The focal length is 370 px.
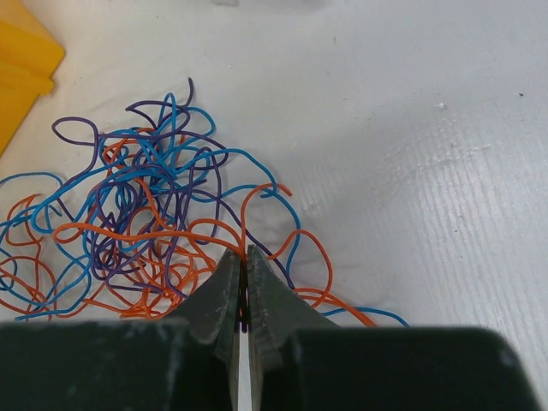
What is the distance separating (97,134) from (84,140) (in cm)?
1.4

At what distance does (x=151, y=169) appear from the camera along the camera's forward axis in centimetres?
20.7

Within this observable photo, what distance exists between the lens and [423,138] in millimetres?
181

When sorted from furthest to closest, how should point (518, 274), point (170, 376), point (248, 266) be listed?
point (518, 274), point (248, 266), point (170, 376)

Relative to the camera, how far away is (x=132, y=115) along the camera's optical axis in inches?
8.76

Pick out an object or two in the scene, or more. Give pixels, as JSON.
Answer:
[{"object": "cables", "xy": [141, 214]}]

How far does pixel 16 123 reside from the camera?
0.787 feet

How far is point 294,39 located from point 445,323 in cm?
16.1

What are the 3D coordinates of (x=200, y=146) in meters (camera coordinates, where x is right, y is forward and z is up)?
(-0.043, 0.210, 0.034)

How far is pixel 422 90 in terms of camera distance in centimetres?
18.0

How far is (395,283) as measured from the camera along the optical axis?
186 mm

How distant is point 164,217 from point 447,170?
5.96 inches

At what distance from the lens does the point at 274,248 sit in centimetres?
20.2

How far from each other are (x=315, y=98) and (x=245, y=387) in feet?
0.49

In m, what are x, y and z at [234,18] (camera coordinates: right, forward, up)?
(-0.023, 0.204, 0.105)

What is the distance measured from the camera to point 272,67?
0.20 meters

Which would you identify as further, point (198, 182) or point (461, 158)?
point (198, 182)

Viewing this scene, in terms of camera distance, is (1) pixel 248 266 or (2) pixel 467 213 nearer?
(1) pixel 248 266
